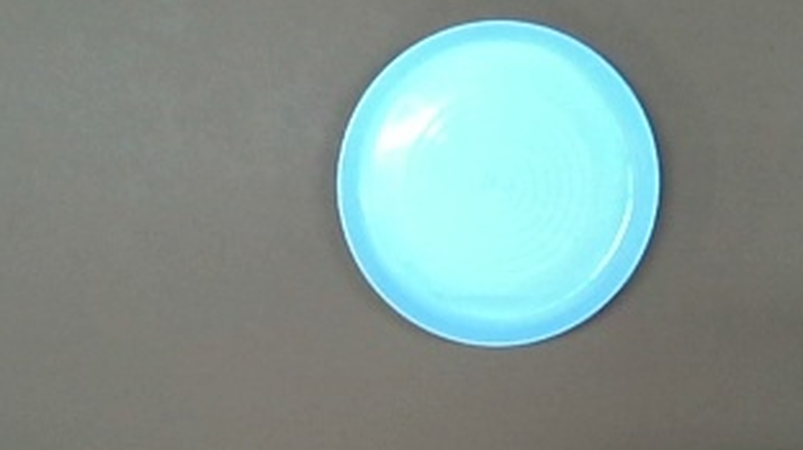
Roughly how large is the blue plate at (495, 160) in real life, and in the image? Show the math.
Actual span ≈ 18.6 cm
Edge pixels: (498, 21), (498, 345)
Span in pixels = 345 - 21 = 324 px
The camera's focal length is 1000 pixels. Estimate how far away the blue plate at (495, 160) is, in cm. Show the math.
Depth = focal length × actual span / span in pixels = 1000 × 18.6 / 324 = 57.4 cm
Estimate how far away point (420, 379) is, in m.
0.617
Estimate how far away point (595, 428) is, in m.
0.613
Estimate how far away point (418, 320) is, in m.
0.595
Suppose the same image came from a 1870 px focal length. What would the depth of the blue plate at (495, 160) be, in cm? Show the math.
Depth = focal length × actual span / span in pixels = 1870 × 18.6 / 324 = 107.4 cm
